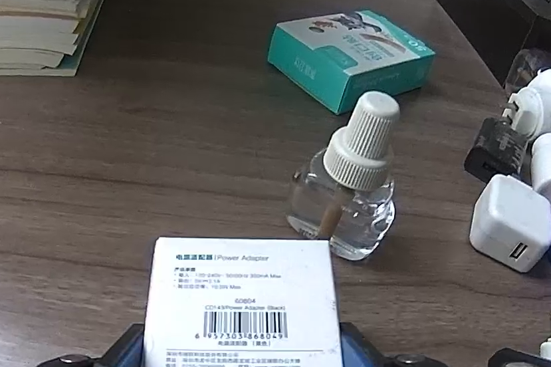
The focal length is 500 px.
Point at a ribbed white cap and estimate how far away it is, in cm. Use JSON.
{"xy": [357, 159], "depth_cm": 19.1}
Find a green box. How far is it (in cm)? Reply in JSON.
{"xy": [339, 57], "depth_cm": 29.4}
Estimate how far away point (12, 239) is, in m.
0.206
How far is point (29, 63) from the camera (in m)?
0.283
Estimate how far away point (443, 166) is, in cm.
29.0
